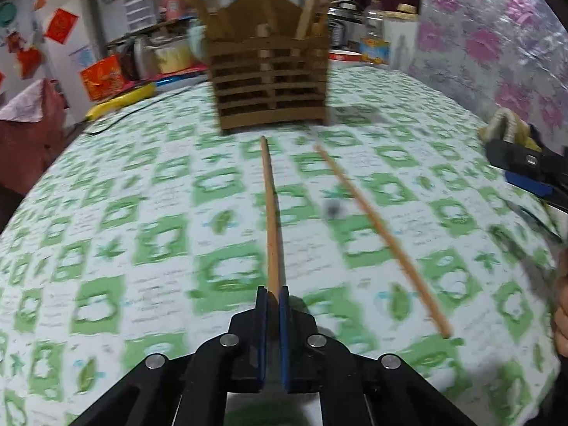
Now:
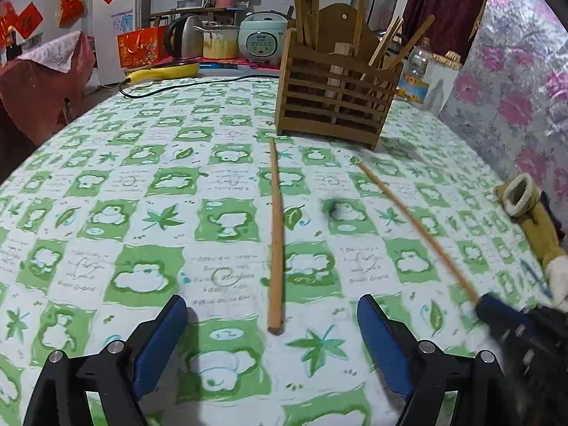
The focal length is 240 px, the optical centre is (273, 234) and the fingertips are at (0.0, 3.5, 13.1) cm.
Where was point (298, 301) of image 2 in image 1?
[223, 309]
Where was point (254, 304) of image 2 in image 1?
[181, 317]
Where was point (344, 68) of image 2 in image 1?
[268, 49]
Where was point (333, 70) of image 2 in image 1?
[260, 54]
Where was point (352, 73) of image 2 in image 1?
[279, 52]
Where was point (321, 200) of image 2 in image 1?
[255, 195]
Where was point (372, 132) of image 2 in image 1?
[318, 106]
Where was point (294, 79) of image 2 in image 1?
[221, 77]
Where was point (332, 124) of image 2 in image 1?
[273, 109]
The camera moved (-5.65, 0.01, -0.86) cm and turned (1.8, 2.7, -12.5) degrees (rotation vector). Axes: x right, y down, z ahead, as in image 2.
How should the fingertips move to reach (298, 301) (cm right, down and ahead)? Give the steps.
Same point in image 1: (223, 309)
Lens distortion: small
With the camera's turn undone = (223, 309) rotated by (-1.8, -2.7, 12.5) degrees = (194, 304)
Shift in x = 194 - 298 = -104 px
Pixels from centre = 194 - 273 = -79 px
Depth = (focal length × move right - pixels from centre × move ahead) / shift = (240 × (-5.65) - (-79) × (-0.86)) / (-104) = (-1356 - 67.94) / (-104) = -1423.94 / (-104) = 13.7 cm
Right of the camera ≈ 1.5 cm
Down from the camera ≈ 4.0 cm
Offset = (right, down, depth) - fingertips = (1.5, 4.0, 13.7) - (0.0, 3.5, 13.1) = (1.5, 0.5, 0.6) cm
Would the fingertips close on that exact spot? maybe
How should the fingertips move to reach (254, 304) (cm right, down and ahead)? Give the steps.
Same point in image 1: (181, 317)
Lens distortion: too large to triangulate
Depth ≈ 12.4 cm
Right of the camera = (x - centre x) × depth / focal length = (254 - 273) × 12.4 / 240 = -1.0 cm
Down from the camera = (y - centre y) × depth / focal length = (304 - 234) × 12.4 / 240 = 3.6 cm
Offset = (right, down, depth) - fingertips = (-1.0, 3.6, 12.4) - (0.0, 3.5, 13.1) = (-1.0, 0.1, -0.7) cm
Would the fingertips close on that exact spot? yes
